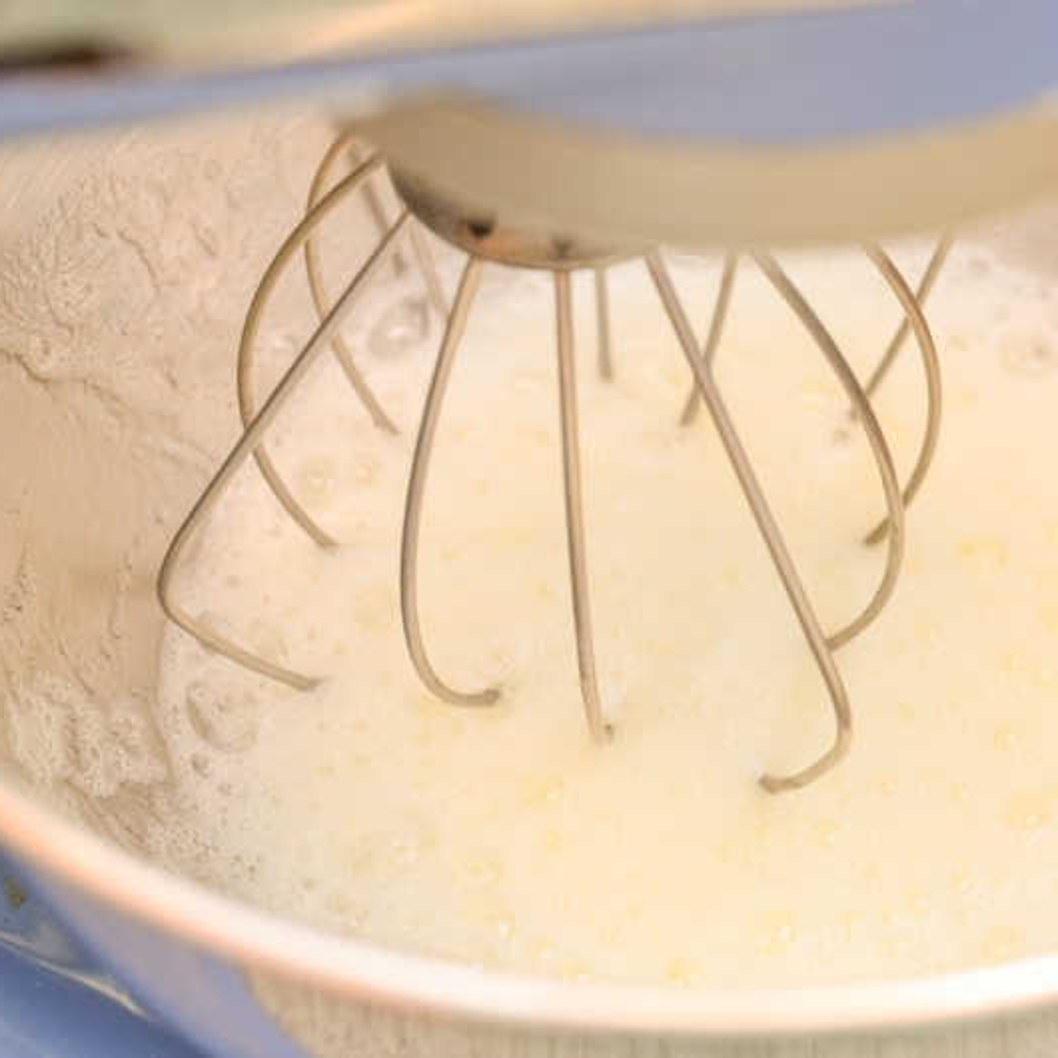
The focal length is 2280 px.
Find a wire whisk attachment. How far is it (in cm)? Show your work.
Pixel: (458, 308)
Endpoints: (242, 344), (919, 488)
Size in the image = √((919 − 242)² + (488 − 344)²) = 692 px
Physical size ≈ 10.0 cm
Depth = focal length × physical size / size in the image = 2280 × 10.0 / 692 = 32.9 cm
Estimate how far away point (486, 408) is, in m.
0.42
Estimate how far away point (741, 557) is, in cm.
39.9
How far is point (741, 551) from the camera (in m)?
0.40
